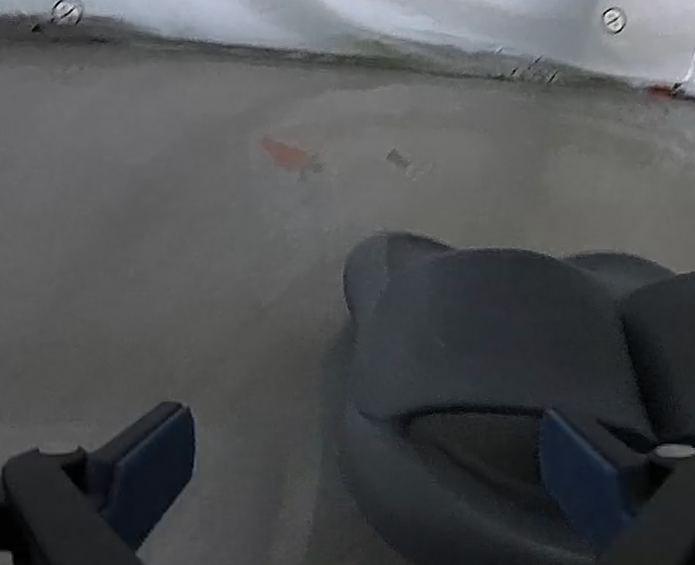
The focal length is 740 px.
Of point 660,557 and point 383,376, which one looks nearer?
point 660,557

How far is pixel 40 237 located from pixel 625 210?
0.45m

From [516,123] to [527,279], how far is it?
444 millimetres

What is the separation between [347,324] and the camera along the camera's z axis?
1.374 feet

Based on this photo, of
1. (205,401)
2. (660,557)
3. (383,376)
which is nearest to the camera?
(660,557)

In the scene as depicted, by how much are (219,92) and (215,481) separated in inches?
15.62

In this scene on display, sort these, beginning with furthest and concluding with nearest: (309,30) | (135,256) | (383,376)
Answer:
(309,30) → (135,256) → (383,376)

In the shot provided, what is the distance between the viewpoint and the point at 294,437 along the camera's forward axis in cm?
34.7

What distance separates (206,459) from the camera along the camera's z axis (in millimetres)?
327

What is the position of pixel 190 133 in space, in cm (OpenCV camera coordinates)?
(-12.3, -11.4, 55.7)

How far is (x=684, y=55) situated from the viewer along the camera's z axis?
0.79m

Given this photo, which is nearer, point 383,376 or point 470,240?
point 383,376

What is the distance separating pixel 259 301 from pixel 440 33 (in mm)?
433

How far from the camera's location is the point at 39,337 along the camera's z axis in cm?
36.4

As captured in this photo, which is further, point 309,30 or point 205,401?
point 309,30

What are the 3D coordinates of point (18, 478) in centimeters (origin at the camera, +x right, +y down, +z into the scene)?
(-4.6, 2.8, 9.3)

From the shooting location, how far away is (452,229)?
0.52 metres

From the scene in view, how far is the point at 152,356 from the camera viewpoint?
37.1cm

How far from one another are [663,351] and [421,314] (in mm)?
93

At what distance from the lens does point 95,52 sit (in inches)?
25.54

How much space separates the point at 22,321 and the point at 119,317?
54 mm

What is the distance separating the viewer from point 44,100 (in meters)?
0.56

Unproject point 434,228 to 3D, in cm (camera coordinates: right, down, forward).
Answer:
(6.1, -3.7, 51.2)
